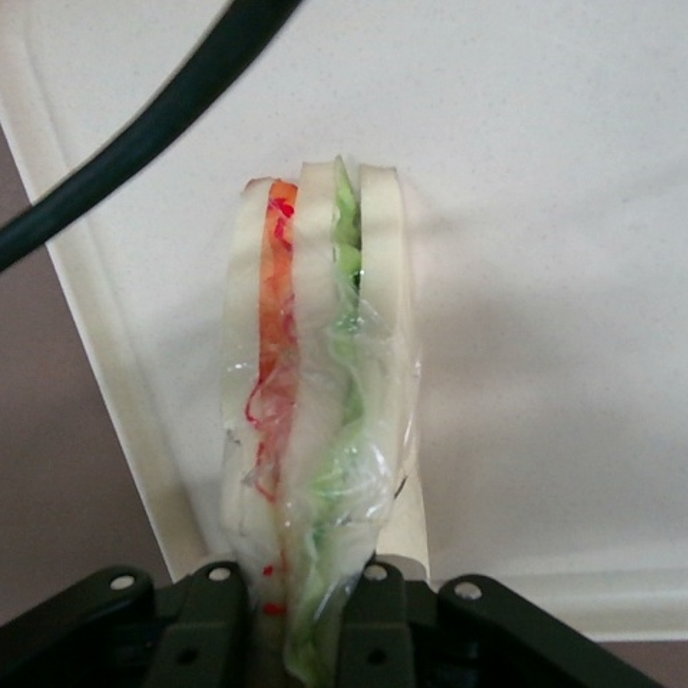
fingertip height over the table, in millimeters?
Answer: I'd estimate 44 mm.
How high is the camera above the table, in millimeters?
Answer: The camera is at 178 mm.
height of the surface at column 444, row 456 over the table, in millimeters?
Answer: It's 0 mm up.
